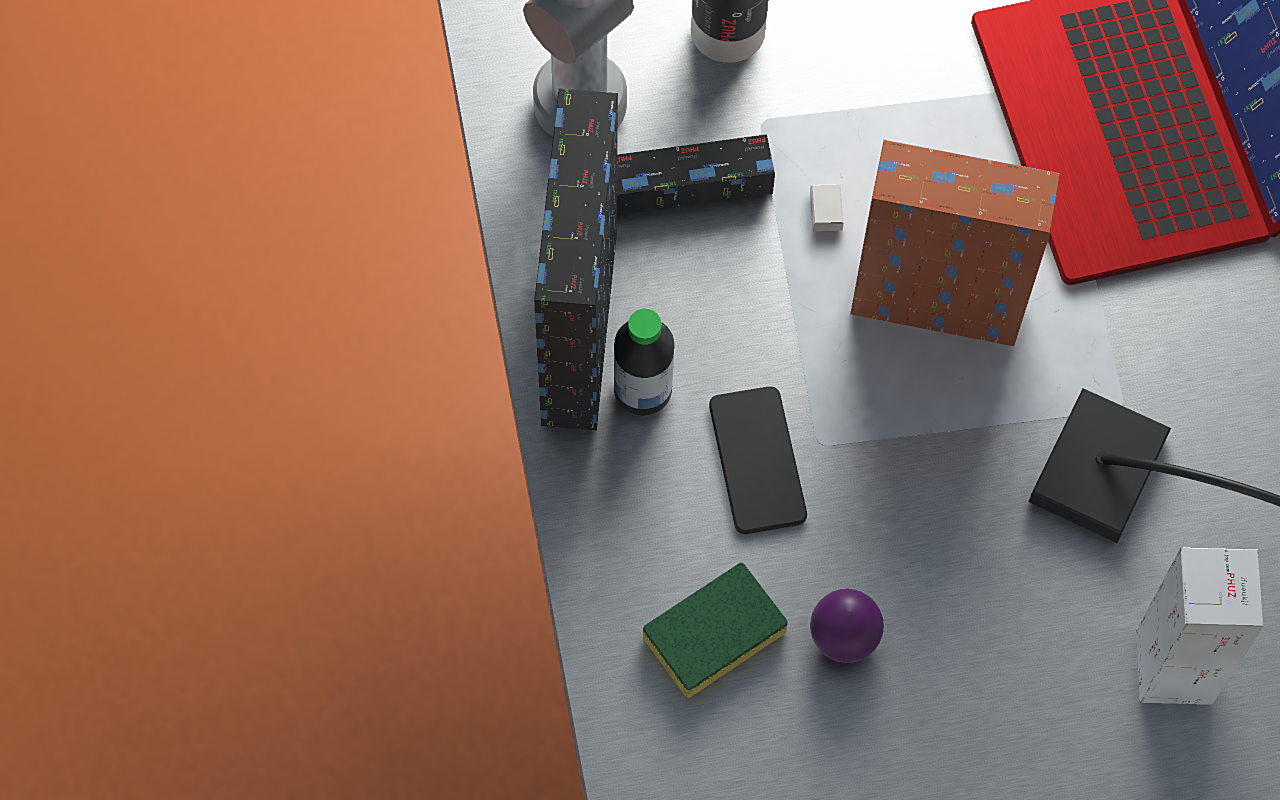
the box seen at <577, 258> distance from lens: 2.34 meters
the block seen at <826, 207> camera distance: 2.64 meters
closest between the point at <1131, 108> and the point at <481, 259>: The point at <1131, 108>
camera-nearest of the point at <622, 766> and the point at <321, 564>: The point at <622, 766>
